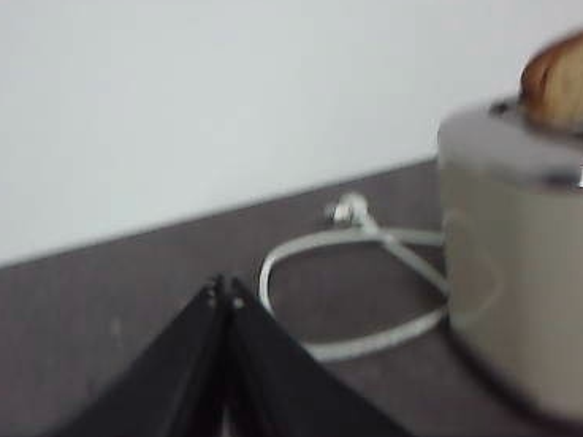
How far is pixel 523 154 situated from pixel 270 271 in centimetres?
32.9

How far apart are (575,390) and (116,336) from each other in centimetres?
36.9

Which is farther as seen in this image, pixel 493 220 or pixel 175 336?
pixel 493 220

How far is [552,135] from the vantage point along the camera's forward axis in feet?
1.463

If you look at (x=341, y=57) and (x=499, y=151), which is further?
(x=341, y=57)

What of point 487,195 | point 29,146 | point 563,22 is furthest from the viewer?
point 563,22

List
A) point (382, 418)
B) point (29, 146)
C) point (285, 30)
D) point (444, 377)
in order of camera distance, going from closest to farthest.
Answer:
point (382, 418)
point (444, 377)
point (29, 146)
point (285, 30)

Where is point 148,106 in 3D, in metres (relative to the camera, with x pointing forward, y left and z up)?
(0.784, 0.159, 0.124)

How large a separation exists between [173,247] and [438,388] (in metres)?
0.349

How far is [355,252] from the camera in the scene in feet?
2.363

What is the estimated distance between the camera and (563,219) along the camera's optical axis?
0.400m

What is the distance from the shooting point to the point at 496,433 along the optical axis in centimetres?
48.3

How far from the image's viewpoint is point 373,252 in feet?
2.349

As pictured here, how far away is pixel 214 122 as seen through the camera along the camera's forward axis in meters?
0.819

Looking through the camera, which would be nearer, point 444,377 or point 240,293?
point 240,293

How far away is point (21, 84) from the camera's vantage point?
0.728m

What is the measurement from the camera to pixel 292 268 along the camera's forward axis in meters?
0.705

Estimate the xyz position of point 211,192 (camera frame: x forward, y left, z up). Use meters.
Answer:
(0.850, 0.095, 0.031)

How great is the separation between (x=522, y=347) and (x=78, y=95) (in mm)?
515

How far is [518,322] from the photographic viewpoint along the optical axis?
1.487ft

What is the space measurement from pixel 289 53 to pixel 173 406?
2.504 ft

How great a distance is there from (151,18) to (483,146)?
43.6 cm

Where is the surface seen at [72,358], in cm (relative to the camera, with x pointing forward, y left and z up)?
(61.1, 18.7, -12.0)
